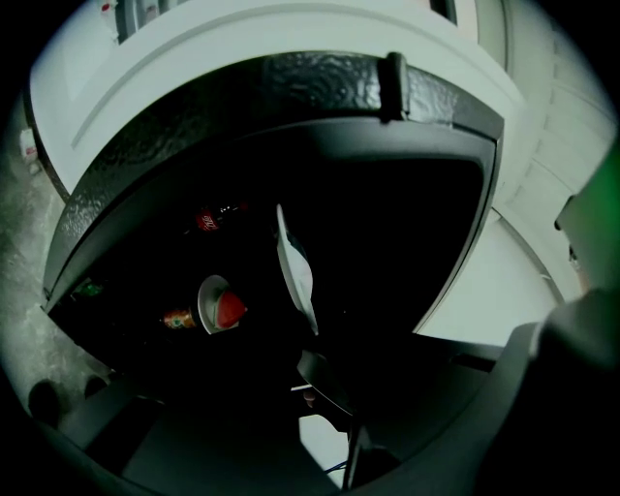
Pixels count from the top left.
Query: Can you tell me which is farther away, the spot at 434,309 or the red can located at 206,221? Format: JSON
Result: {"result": "red can located at 206,221"}
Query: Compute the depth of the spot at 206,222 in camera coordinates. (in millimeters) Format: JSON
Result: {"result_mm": 203}
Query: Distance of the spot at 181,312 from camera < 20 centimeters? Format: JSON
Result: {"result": false}
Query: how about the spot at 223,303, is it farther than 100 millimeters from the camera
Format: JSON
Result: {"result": true}
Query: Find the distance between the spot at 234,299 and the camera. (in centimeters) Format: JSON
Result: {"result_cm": 27.7}
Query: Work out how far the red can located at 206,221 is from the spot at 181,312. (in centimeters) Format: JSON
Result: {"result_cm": 26.6}
